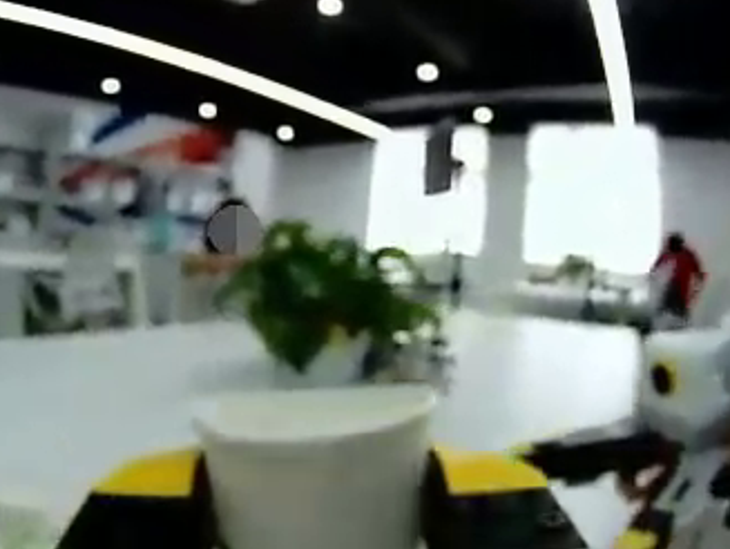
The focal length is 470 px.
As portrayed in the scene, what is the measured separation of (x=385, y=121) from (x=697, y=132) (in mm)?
4007

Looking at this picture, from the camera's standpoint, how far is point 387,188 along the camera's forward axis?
20.546 ft

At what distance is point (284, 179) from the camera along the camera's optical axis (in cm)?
676.9

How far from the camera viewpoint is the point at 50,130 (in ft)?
13.892

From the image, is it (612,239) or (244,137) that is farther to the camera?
(244,137)

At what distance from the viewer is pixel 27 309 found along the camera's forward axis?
7.496 ft

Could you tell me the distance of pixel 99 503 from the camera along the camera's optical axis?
0.248 feet

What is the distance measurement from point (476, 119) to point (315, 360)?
552.6 centimetres

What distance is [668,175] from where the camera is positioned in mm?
4437

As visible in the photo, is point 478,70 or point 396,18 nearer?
point 396,18

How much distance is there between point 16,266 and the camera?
2224mm

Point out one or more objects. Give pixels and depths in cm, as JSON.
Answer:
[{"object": "paper cup", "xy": [313, 538], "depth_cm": 8.2}]

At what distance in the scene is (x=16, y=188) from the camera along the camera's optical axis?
12.919ft

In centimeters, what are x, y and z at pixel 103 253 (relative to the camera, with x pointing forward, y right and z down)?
(267.9, -163.6, -12.1)

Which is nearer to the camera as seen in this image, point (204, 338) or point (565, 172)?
point (204, 338)

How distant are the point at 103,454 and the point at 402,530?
55.0 centimetres

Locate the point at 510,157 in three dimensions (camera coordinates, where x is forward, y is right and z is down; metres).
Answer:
(5.539, 1.804, -1.401)

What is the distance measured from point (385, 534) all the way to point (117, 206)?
5751 millimetres
